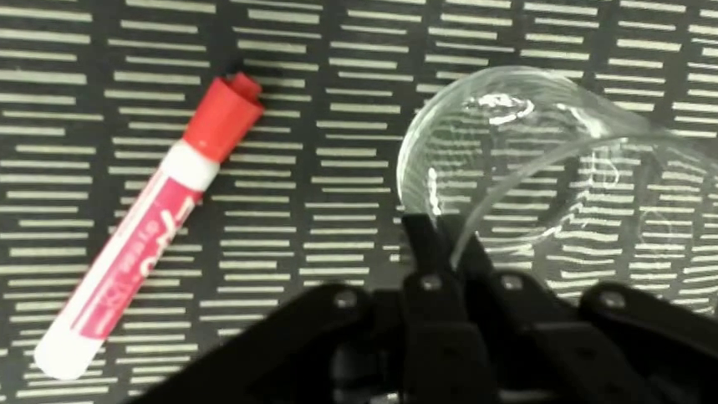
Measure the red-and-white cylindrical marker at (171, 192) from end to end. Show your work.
True size ≈ 12.1 cm
Opposite edges: (47, 374), (250, 78)
Size in the image = √((250 - 47)² + (374 - 78)²) = 359 px
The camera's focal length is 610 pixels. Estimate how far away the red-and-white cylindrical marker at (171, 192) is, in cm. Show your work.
Depth = focal length × true size / size in the image = 610 × 12.1 / 359 = 20.6 cm
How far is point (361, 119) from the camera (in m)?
0.218
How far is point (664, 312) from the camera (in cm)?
11.6
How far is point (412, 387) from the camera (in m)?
0.090
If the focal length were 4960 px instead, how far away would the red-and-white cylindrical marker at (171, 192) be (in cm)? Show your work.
Depth = focal length × true size / size in the image = 4960 × 12.1 / 359 = 167.2 cm
